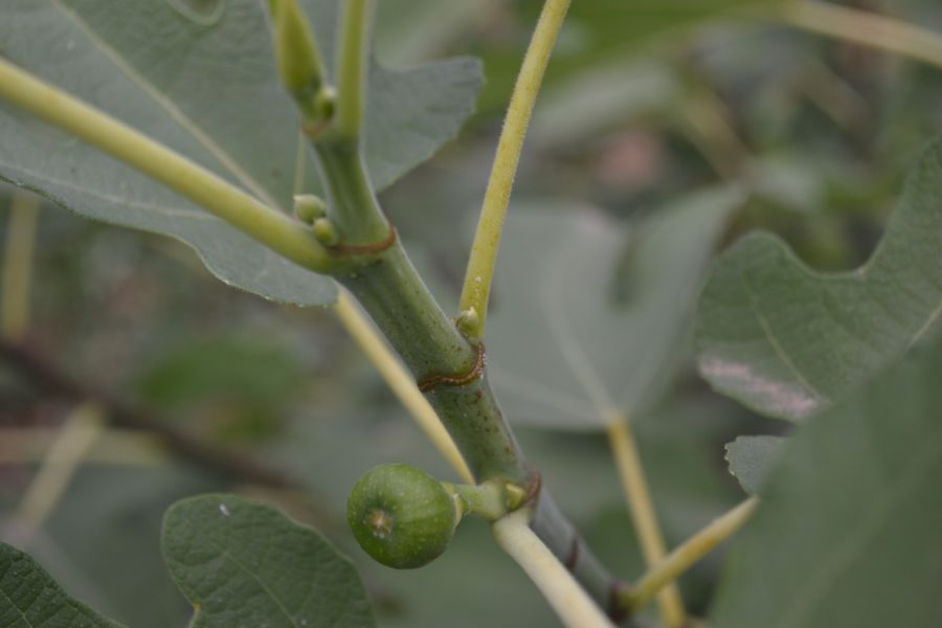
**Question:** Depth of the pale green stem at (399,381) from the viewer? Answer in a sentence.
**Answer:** The photo places the pale green stem at (399,381) at a depth of 14 inches.

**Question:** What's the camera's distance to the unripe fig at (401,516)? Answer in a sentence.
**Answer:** The depth of the unripe fig at (401,516) is 11 inches.

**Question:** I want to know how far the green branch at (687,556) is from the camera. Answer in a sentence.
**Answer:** The estimated depth of the green branch at (687,556) from the camera is 13 inches.

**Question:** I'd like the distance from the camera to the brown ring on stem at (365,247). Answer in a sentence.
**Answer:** The brown ring on stem at (365,247) sits 10 inches from the camera.

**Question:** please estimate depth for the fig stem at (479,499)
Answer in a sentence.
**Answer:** Along the camera's viewing axis, the fig stem at (479,499) is 11 inches out.

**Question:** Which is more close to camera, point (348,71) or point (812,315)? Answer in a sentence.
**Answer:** The nearer to the camera, of point (348,71) and point (812,315), is point (348,71).

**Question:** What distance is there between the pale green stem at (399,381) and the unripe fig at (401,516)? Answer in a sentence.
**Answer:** Taking depth into account, the pale green stem at (399,381) and the unripe fig at (401,516) are 3 inches apart.

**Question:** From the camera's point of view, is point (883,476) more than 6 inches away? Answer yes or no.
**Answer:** yes

